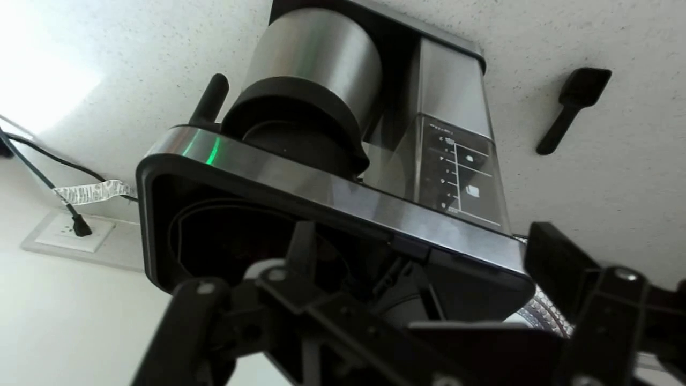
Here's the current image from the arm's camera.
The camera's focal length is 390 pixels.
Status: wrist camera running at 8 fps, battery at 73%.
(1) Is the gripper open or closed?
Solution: It is open.
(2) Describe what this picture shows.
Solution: A black and silver coffee maker with a metal carafe sits on a speckled light counter near a small black scoop and a wall outlet, with a black robot gripper in the foreground.
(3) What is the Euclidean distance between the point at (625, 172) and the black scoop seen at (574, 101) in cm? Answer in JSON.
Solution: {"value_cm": 18.3}
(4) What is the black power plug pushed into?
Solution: The black plug is in the white wall outlet.
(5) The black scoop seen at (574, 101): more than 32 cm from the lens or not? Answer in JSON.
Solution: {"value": true}
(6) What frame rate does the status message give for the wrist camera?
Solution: 8 fps
